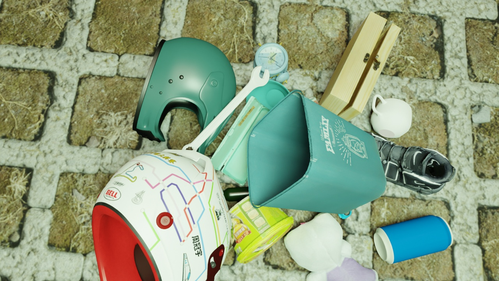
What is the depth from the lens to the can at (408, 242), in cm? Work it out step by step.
Edges: (375, 248), (450, 229)
True size parallel to the image plane ≈ 17.0 cm
Apparent size = √((450 - 375)² + (248 - 229)²) = 77 px
Focal length ≈ 360 px
Depth = focal length × true size / apparent size = 360 × 17.0 / 77 = 79.5 cm
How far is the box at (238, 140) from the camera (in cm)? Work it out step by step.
Edges: (267, 109), (225, 174)
True size parallel to the image plane ≈ 17.7 cm
Apparent size = √((267 - 225)² + (174 - 109)²) = 77 px
Depth = focal length × true size / apparent size = 360 × 17.7 / 77 = 82.8 cm
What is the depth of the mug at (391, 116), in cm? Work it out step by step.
Edges: (391, 98), (391, 138)
True size parallel to the image plane ≈ 9.3 cm
Apparent size = 138 - 98 = 40 px
Depth = focal length × true size / apparent size = 360 × 9.3 / 40 = 83.7 cm
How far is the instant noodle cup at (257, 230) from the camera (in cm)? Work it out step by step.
Edges: (237, 260), (291, 216)
True size parallel to the image plane ≈ 14.9 cm
Apparent size = √((291 - 237)² + (260 - 216)²) = 70 px
Depth = focal length × true size / apparent size = 360 × 14.9 / 70 = 76.6 cm
